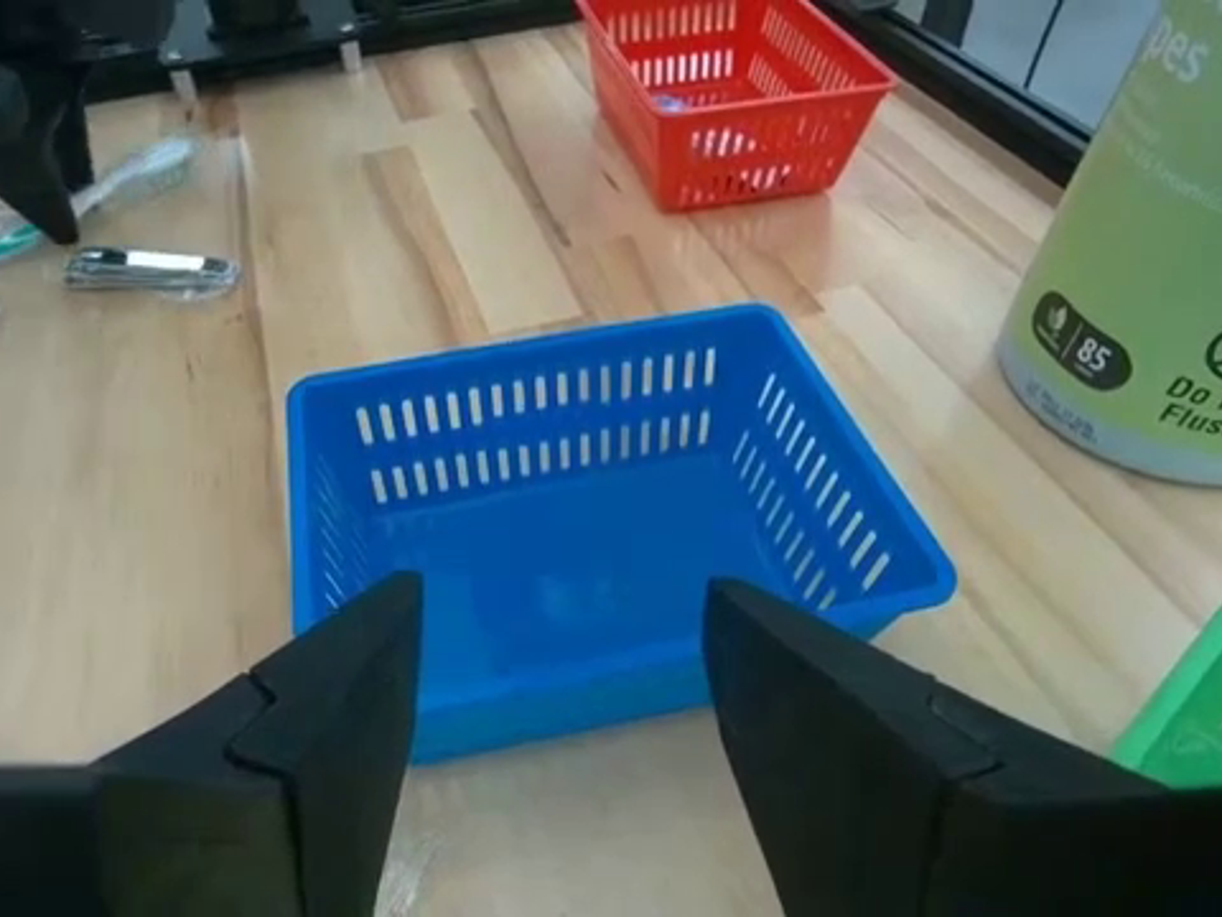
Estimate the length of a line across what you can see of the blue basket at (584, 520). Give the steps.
Actual size ≈ 15.3 cm
Edges: (295, 584), (883, 463)
Size in pixels = √((883 - 295)² + (584 - 463)²) = 600 px
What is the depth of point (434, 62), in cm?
53.6
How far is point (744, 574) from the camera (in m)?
0.259
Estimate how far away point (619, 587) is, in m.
0.258
